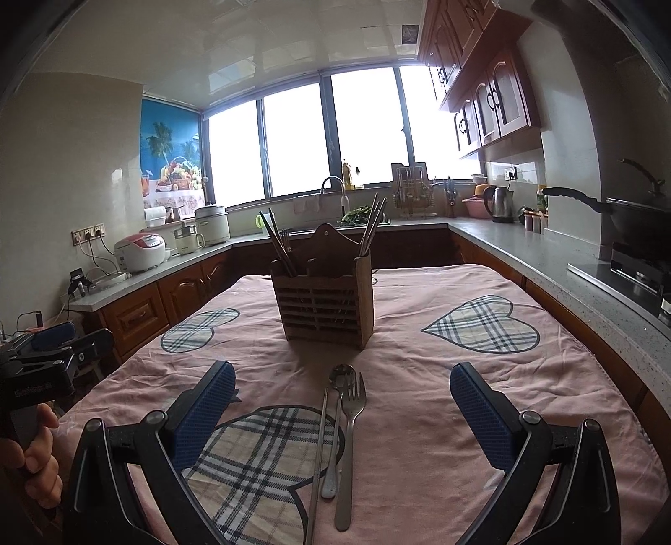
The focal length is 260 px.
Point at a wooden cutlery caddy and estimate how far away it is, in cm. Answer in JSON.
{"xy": [325, 303], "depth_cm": 38.8}
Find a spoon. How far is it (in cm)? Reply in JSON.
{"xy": [343, 375], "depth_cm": 31.1}
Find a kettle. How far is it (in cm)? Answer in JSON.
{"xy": [497, 197], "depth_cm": 130.0}
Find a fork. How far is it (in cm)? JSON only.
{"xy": [355, 394], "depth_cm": 28.7}
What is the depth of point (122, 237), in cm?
124.3
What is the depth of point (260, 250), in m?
1.671
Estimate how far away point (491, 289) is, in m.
0.512
